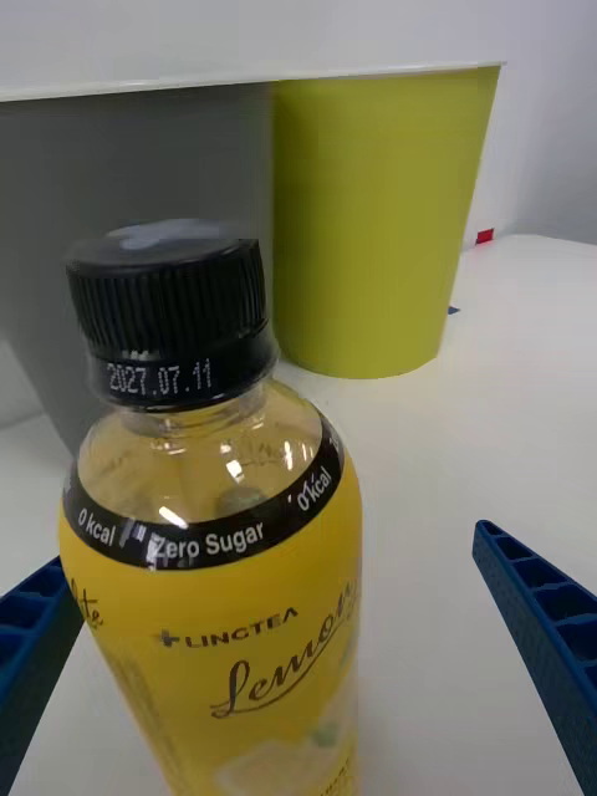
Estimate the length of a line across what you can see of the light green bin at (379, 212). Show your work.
Physical size: about 22.5 cm
Opposite edges: (386, 74), (388, 375)
Size in the image = sqrt((388 - 386)^2 + (375 - 74)^2) = 301 px
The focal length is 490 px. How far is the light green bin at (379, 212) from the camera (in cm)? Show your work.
Depth = focal length * physical size / size in the image = 490 * 22.5 / 301 = 36.6 cm
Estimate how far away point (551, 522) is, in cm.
28.3
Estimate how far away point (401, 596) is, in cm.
25.2
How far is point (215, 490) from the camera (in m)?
0.078
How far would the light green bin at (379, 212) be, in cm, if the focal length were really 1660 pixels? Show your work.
Depth = focal length * physical size / size in the image = 1660 * 22.5 / 301 = 124.1 cm
